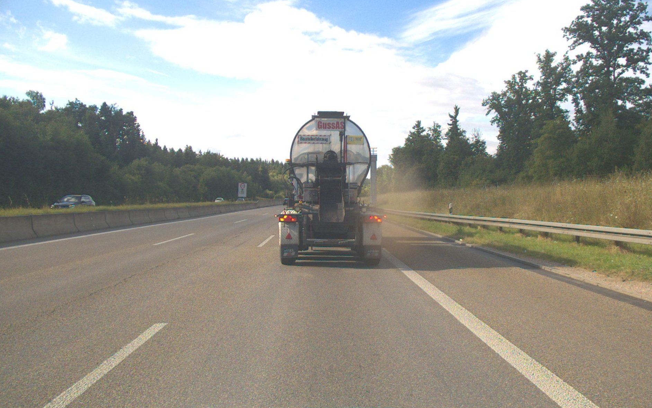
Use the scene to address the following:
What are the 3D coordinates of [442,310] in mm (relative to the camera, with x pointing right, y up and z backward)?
(1656, -1440, -7966)

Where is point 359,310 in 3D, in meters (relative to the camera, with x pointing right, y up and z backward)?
(0.47, -1.43, -7.95)

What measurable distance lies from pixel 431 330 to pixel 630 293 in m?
5.02

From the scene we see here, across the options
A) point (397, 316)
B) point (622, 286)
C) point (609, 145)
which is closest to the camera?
point (397, 316)

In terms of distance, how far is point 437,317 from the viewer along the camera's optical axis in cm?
754

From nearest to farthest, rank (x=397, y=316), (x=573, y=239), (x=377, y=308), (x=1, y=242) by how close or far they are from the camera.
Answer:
(x=397, y=316) → (x=377, y=308) → (x=573, y=239) → (x=1, y=242)

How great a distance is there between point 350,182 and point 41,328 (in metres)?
7.72

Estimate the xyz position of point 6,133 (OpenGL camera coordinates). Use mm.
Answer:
(-32184, 6697, -56756)

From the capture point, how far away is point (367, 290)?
967cm

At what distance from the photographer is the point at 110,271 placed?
1191 centimetres

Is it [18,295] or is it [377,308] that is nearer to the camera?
[377,308]

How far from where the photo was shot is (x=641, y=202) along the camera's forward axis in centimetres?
2005

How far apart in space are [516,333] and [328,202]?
288 inches

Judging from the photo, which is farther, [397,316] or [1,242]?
[1,242]

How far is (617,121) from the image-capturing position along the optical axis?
78337 millimetres

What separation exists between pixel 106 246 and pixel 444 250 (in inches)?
416

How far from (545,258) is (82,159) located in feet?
235

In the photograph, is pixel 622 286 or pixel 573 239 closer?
pixel 622 286

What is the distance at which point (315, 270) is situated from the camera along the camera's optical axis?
12467 millimetres

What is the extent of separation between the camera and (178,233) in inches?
980

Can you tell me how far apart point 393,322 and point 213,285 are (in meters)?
4.14

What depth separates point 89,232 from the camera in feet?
79.3

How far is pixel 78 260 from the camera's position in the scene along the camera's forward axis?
13.9 m
